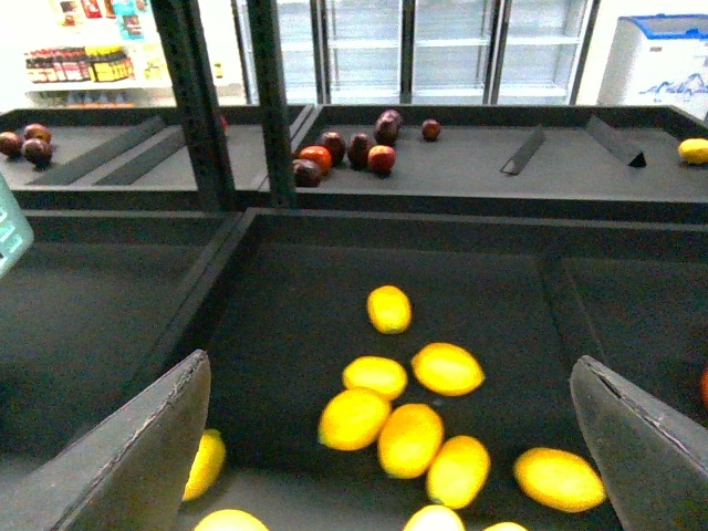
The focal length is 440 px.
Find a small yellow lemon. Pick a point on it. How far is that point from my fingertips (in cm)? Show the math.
Where the fingertips would meet: pixel (388, 370), depth: about 10.0 cm
Small yellow lemon: pixel (382, 375), depth: about 58.4 cm
Forward = object depth - fingertip depth = 58.4 - 10.0 = 48.4 cm
Right of the fingertips: about 2.9 cm
Down from the fingertips: about 11.6 cm
Distance = sqrt(forward^2 + right^2 + down^2) = sqrt(48.4^2 + 2.9^2 + 11.6^2) = 49.9 cm
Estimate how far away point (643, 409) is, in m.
0.08
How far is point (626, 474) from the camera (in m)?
0.08
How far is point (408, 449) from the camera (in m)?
0.48
